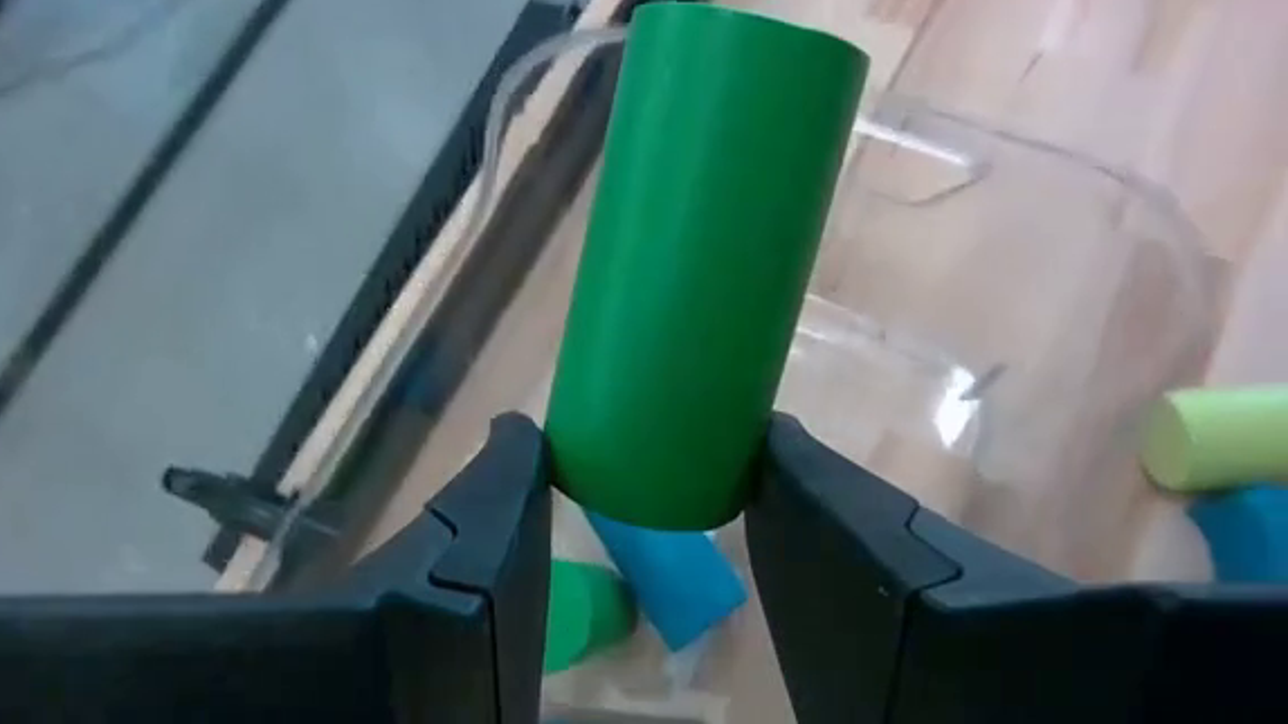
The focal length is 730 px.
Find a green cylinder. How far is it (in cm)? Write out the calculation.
Location: (704, 252)
Edges: (622, 519), (758, 16)
Span in pixels = sqrt((758 - 622)^2 + (519 - 16)^2) = 521 px
Real span ≈ 6.0 cm
Depth = focal length * real span / span in pixels = 730 * 6.0 / 521 = 8.4 cm
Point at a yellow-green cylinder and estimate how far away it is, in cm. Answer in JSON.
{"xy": [1219, 432], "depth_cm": 19.8}
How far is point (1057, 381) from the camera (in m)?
0.238
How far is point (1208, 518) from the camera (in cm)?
20.9
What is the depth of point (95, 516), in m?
1.321
